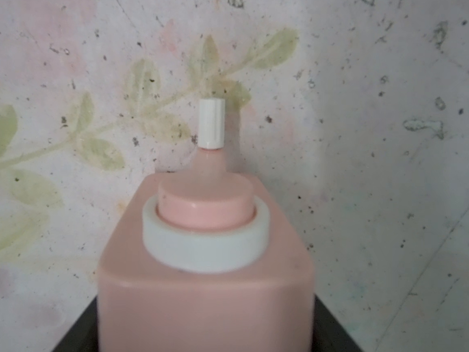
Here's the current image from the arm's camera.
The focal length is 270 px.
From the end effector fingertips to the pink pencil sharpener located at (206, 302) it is 4 cm.
